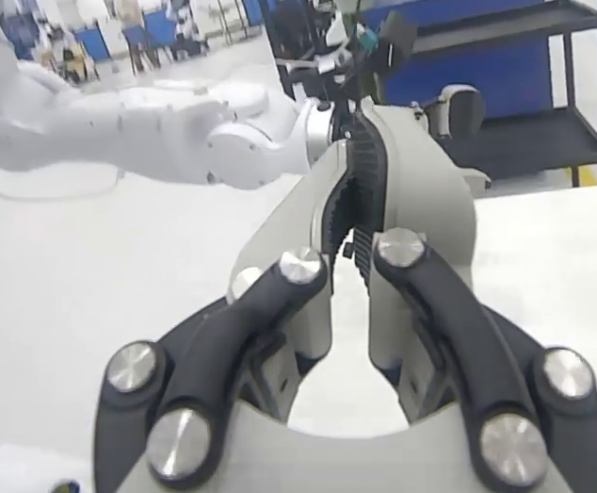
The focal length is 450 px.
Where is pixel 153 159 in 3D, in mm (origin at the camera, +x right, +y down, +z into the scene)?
(-148, -90, 476)

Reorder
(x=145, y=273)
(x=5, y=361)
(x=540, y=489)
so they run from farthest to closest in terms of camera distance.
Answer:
(x=145, y=273) > (x=5, y=361) > (x=540, y=489)

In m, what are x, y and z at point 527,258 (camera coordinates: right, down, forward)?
(0.246, 0.014, 0.471)

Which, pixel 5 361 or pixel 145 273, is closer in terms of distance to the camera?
pixel 5 361

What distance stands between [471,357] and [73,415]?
163.1 centimetres

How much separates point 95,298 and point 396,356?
205.3cm

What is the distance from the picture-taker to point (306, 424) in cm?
39.7

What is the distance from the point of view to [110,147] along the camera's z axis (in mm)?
482

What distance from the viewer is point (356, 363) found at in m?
0.432

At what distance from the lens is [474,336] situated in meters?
0.072

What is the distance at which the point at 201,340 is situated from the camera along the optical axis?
0.257ft

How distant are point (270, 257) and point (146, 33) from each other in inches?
236.28

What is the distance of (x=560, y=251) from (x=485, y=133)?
41.36 inches

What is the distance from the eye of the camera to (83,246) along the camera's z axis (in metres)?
2.378

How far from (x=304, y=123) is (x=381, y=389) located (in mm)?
240

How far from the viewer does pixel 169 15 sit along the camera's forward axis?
5204 mm

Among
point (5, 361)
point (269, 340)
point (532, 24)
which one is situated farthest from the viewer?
point (5, 361)

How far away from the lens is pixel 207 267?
195.7 cm

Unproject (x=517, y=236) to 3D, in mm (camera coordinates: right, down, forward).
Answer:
(254, -10, 506)

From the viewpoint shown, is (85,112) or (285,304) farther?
(85,112)

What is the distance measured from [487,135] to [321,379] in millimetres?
1205

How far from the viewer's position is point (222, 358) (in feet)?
0.249

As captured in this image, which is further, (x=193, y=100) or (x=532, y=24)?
(x=532, y=24)
